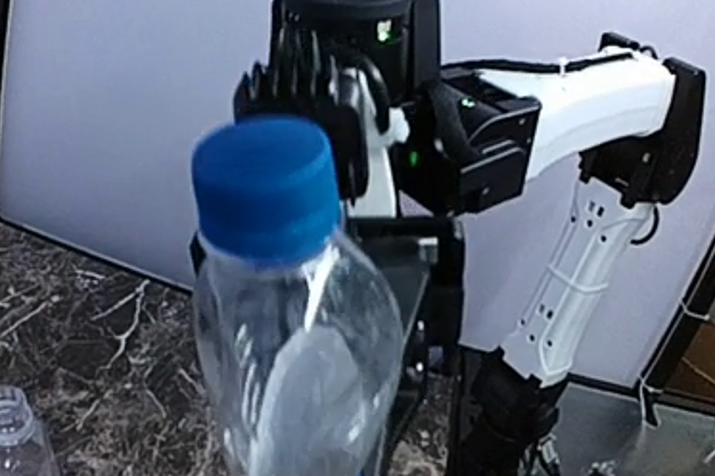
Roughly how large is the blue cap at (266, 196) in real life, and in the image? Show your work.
True span ≈ 2.8 cm
Endpoints: (255, 117), (276, 264)
Span in the image = √((276 - 255)² + (264 - 117)²) = 148 px
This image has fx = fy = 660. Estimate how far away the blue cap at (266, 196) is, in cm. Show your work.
Distance from the camera = focal length × true span / span in the image = 660 × 2.8 / 148 = 12.5 cm
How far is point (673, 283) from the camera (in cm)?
76.1
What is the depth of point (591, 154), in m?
0.515
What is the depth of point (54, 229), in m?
0.939
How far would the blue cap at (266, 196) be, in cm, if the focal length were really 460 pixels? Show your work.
Distance from the camera = focal length × true span / span in the image = 460 × 2.8 / 148 = 8.7 cm
